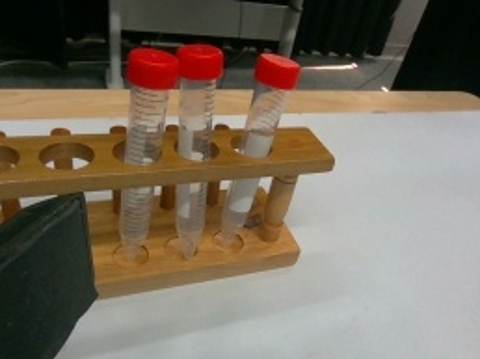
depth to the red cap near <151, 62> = 16.2 centimeters.
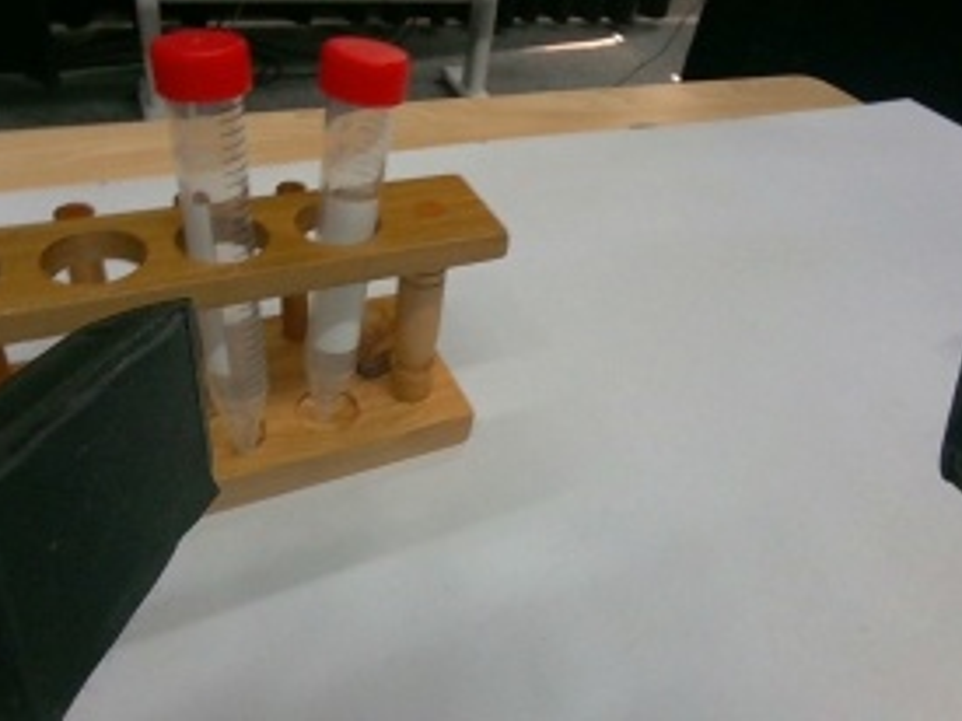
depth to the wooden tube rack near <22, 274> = 16.9 centimeters.
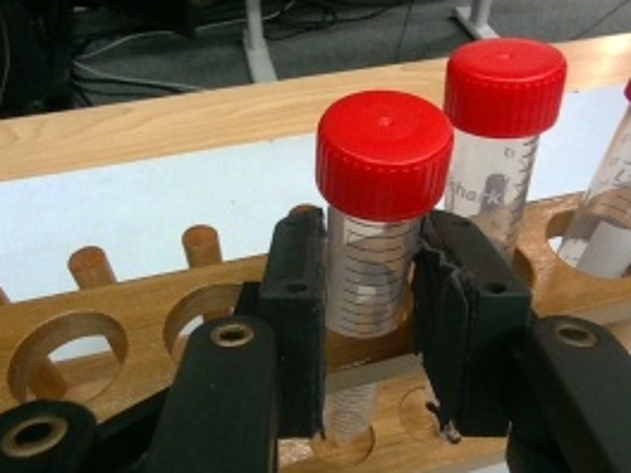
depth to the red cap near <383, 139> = 6.9 centimeters.
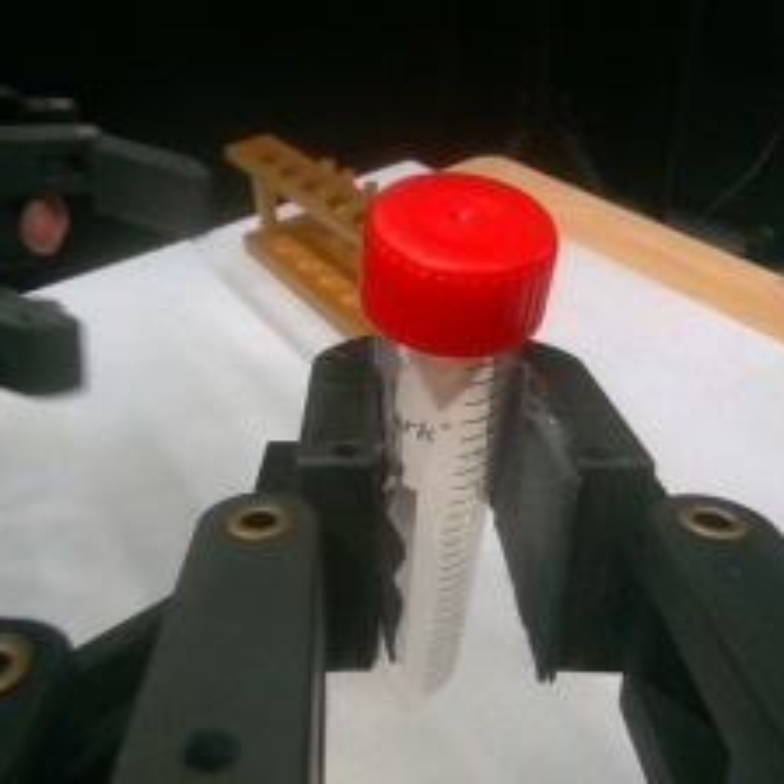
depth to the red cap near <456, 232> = 7.7 centimeters.
